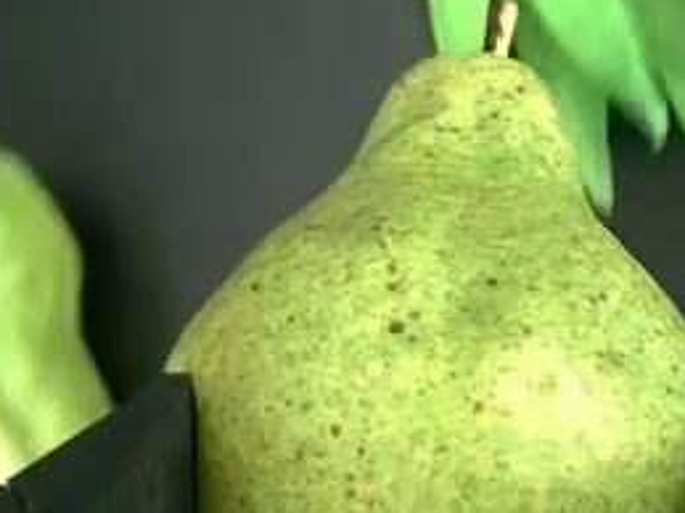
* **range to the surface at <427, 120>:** 11.5 centimeters
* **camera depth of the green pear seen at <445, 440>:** 8.3 centimeters
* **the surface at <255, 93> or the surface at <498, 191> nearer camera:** the surface at <498, 191>
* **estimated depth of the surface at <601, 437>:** 8.5 centimeters
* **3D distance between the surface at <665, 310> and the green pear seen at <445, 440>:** 3.3 centimeters
